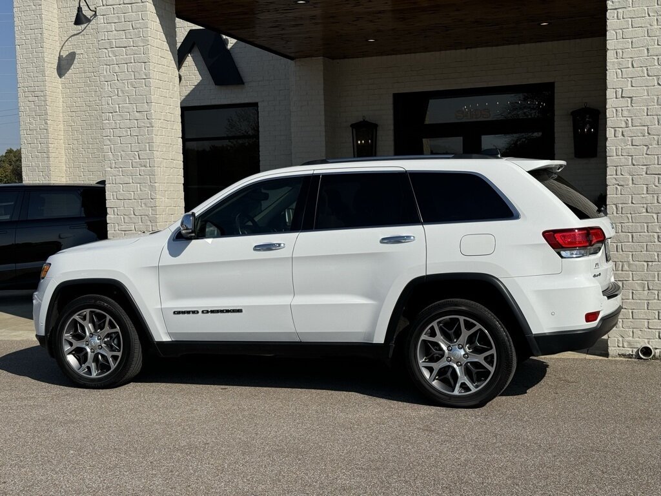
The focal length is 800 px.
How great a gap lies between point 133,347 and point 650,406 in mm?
4094

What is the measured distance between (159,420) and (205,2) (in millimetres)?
5876

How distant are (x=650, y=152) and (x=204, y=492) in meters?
5.35

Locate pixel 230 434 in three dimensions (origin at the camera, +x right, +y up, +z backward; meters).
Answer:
(-0.67, -1.26, -5.42)

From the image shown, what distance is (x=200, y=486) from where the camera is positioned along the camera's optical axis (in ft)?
14.6

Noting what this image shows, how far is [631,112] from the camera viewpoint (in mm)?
7586

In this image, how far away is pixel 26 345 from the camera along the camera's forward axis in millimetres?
8984

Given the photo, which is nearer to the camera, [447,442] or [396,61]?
[447,442]

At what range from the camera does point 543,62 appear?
1290cm

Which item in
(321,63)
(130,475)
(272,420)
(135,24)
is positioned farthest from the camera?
(321,63)

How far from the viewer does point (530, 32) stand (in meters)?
12.1

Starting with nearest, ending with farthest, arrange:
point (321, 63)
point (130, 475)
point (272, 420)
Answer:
point (130, 475) < point (272, 420) < point (321, 63)

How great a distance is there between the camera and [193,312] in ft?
21.5

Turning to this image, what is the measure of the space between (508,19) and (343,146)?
4042mm

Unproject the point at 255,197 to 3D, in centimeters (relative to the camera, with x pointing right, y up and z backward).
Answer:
(-61, 42, -661)

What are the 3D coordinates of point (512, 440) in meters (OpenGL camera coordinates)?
(1.17, -1.23, -5.16)

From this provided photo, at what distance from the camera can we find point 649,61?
751 cm

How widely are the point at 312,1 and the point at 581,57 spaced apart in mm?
5027

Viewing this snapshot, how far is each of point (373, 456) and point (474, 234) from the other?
1.85 metres

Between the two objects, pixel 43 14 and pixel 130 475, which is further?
pixel 43 14

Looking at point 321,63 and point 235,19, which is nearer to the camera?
point 235,19

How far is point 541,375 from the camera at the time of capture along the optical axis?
6887mm

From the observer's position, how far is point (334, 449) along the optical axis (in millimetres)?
5055
